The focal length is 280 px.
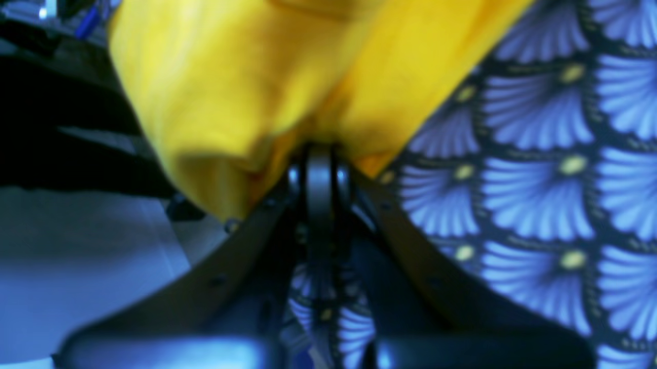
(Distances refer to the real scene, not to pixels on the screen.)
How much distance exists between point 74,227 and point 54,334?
46.3cm

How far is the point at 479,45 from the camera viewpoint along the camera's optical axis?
95 millimetres

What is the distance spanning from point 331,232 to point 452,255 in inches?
1.66

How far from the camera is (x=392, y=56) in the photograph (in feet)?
0.333

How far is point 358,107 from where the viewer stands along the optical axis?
0.350 feet

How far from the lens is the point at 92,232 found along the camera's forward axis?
1.232 m

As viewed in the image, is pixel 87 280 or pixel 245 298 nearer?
pixel 245 298

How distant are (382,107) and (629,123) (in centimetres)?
7.0

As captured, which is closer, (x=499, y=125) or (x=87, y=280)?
(x=499, y=125)

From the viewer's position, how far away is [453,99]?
9.9cm

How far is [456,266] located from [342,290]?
0.066m

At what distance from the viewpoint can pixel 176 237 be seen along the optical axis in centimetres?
139.5

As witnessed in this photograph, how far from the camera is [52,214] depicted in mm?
1206

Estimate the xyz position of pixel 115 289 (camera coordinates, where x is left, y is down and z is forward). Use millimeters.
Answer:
(866, 422, 1130)

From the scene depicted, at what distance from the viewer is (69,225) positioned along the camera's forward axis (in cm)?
120.9

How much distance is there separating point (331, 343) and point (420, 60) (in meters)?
0.116

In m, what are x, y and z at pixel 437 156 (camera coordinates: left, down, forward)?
(-0.038, -0.010, 0.101)

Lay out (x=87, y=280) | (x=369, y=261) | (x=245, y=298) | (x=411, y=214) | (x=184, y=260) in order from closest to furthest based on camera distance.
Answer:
(x=245, y=298) < (x=369, y=261) < (x=411, y=214) < (x=87, y=280) < (x=184, y=260)

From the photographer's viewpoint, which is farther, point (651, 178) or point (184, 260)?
point (184, 260)

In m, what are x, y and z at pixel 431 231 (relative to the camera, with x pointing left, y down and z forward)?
(-0.036, 0.017, 0.101)

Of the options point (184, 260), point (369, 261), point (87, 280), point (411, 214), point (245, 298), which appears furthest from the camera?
point (184, 260)

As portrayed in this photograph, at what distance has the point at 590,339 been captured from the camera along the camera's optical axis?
0.253 ft
